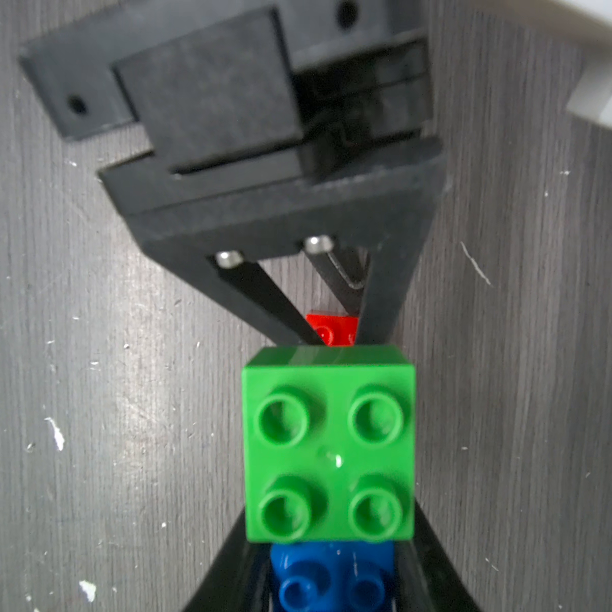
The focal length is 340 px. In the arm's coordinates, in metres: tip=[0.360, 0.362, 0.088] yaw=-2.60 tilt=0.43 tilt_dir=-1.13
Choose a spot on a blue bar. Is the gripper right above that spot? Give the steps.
Blue bar: at (331, 576)
Going straight down, the gripper lands at: (345, 504)
Offset right in the picture ≈ -0.004 m
Offset up in the picture ≈ -0.005 m
Picture right, in the arm's axes = (cos(yaw), sin(yaw)) = (cos(-2.60), sin(-2.60)) = (-0.857, -0.516)
Picture up, in the arm's axes = (-sin(yaw), cos(yaw)) = (0.516, -0.857)
Move = offset right × picture right + offset up × picture up = -0.004 × (-0.857, -0.516) + (-0.005) × (0.516, -0.857) = (0.001, 0.006) m
New position = tip + move = (0.360, 0.362) + (0.001, 0.006) = (0.361, 0.368) m
Distance to move = √(0.001² + 0.006²) = 0.006 m
Lined up (within 0.02 m)? 0.006 < 0.02, so yes
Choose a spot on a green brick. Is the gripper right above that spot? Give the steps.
Green brick: at (328, 442)
Going straight down, the gripper lands at: (345, 504)
Offset right in the picture ≈ -0.005 m
Offset up in the picture ≈ 0.028 m
Picture right, in the arm's axes = (cos(yaw), sin(yaw)) = (cos(-2.60), sin(-2.60)) = (-0.857, -0.516)
Picture up, in the arm's axes = (-sin(yaw), cos(yaw)) = (0.516, -0.857)
Move = offset right × picture right + offset up × picture up = -0.005 × (-0.857, -0.516) + 0.028 × (0.516, -0.857) = (0.019, -0.021) m
New position = tip + move = (0.360, 0.362) + (0.019, -0.021) = (0.379, 0.341) m
Distance to move = √(0.019² + (-0.021)²) = 0.028 m
Lined up (within 0.02 m)? 0.028 ≥ 0.02, so no
